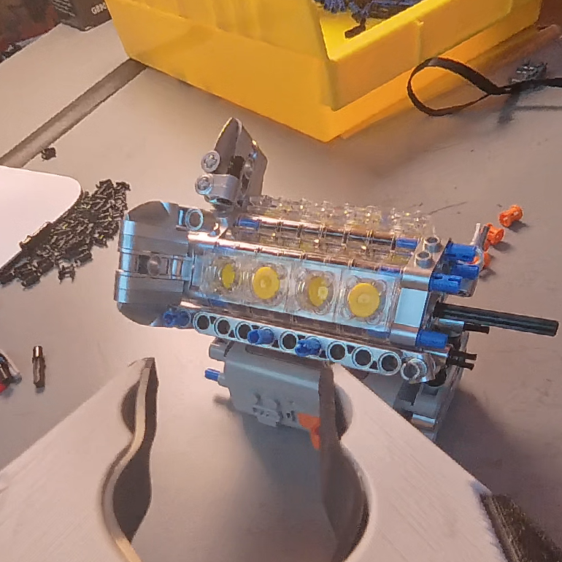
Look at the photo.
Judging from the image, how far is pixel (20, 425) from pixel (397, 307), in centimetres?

Roughly 17.1 centimetres.

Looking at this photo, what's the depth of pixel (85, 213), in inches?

I'd say 14.6 inches.

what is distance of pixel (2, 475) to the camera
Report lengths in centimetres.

Around 9.0 centimetres.

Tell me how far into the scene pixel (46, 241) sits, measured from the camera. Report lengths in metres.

It's about 0.354 metres away.

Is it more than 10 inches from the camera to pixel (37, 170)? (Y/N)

Y

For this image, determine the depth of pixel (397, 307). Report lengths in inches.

7.1 inches or so.

